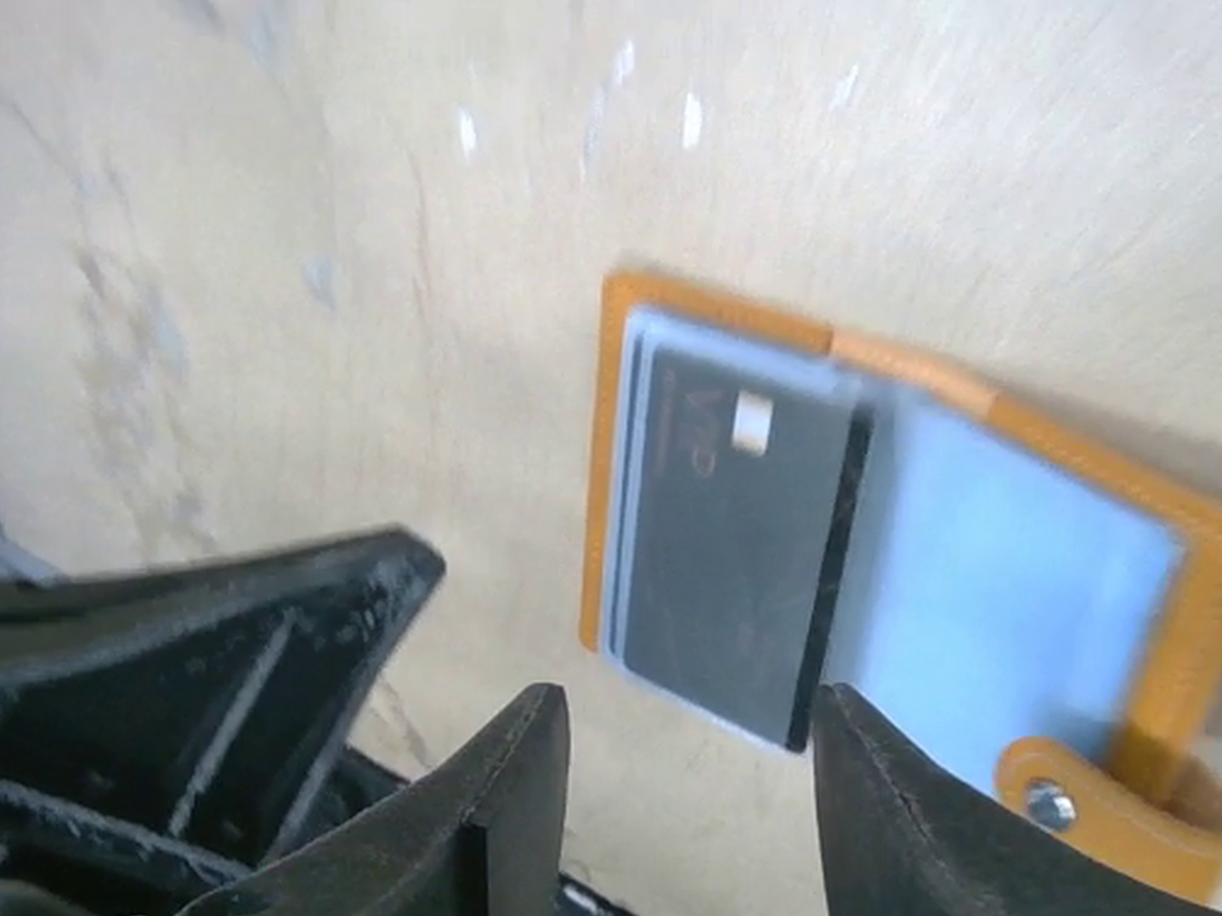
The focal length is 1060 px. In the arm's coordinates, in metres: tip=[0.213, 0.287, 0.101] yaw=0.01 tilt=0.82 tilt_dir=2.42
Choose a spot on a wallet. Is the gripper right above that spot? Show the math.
Wallet: at (863, 530)
Where the gripper would land: (927, 567)
Offset right in the picture ≈ -0.017 m
Offset up in the picture ≈ 0.002 m
Picture right, in the arm's axes = (cos(yaw), sin(yaw)) = (cos(0.01), sin(0.01)) = (1.000, 0.010)
Picture up, in the arm's axes = (-sin(yaw), cos(yaw)) = (-0.010, 1.000)
Move = offset right × picture right + offset up × picture up = -0.017 × (1.000, 0.010) + 0.002 × (-0.010, 1.000) = (-0.017, 0.002) m
New position = tip + move = (0.213, 0.287) + (-0.017, 0.002) = (0.196, 0.289) m
Length of the move = √((-0.017)² + 0.002²) = 0.017 m
Lined up (within 0.02 m)? 0.017 < 0.02, so yes
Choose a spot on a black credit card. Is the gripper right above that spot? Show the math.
Black credit card: at (742, 494)
Where the gripper would land: (927, 567)
Offset right in the picture ≈ -0.046 m
Offset up in the picture ≈ 0.005 m
Picture right, in the arm's axes = (cos(yaw), sin(yaw)) = (cos(0.01), sin(0.01)) = (1.000, 0.010)
Picture up, in the arm's axes = (-sin(yaw), cos(yaw)) = (-0.010, 1.000)
Move = offset right × picture right + offset up × picture up = -0.046 × (1.000, 0.010) + 0.005 × (-0.010, 1.000) = (-0.046, 0.005) m
New position = tip + move = (0.213, 0.287) + (-0.046, 0.005) = (0.167, 0.292) m
Length of the move = √((-0.046)² + 0.005²) = 0.046 m
Lined up (within 0.02 m)? 0.046 ≥ 0.02, so no
